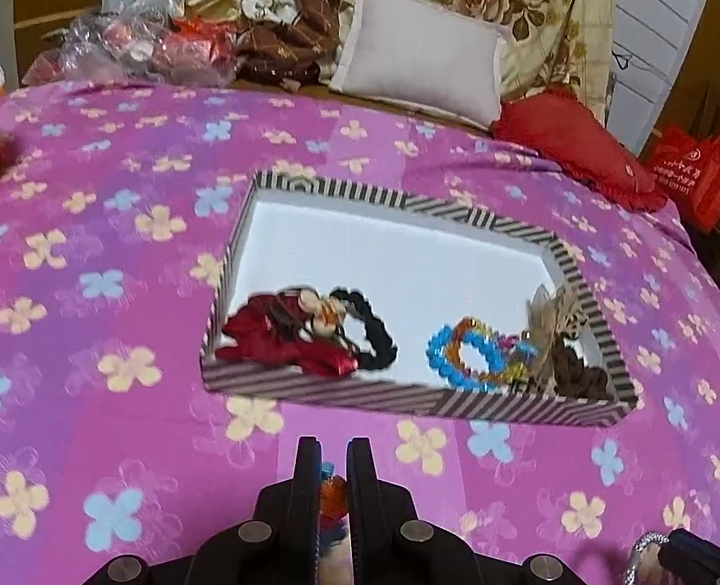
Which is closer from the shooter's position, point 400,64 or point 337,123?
point 337,123

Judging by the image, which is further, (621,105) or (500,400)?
(621,105)

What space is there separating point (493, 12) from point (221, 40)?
0.700m

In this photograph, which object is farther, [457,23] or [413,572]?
[457,23]

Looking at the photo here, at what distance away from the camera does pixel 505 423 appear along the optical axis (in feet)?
0.919

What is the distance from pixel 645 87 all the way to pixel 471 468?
1.460m

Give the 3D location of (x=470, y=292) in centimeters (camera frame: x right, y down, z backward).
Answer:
(10.1, -0.1, -37.4)

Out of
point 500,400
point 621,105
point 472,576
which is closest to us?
point 472,576

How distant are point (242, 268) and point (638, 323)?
44.9 centimetres

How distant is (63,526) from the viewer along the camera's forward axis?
158 mm

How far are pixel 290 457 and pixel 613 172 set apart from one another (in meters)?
0.844

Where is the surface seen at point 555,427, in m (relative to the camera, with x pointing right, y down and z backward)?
(0.153, 0.098, -0.287)

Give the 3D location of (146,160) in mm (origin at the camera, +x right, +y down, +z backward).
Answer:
(-247, -165, -437)

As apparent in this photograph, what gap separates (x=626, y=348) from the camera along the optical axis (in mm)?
387

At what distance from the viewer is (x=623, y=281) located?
1.618ft

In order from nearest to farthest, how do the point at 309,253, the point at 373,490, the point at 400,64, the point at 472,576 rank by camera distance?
the point at 472,576 → the point at 373,490 → the point at 309,253 → the point at 400,64

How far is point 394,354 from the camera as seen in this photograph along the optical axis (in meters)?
0.288

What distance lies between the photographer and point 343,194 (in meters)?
0.403

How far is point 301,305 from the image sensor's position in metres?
0.287

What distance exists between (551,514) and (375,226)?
0.299m

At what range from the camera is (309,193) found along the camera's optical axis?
0.400 metres

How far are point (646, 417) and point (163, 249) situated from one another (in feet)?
1.534

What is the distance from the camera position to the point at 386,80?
0.857 m
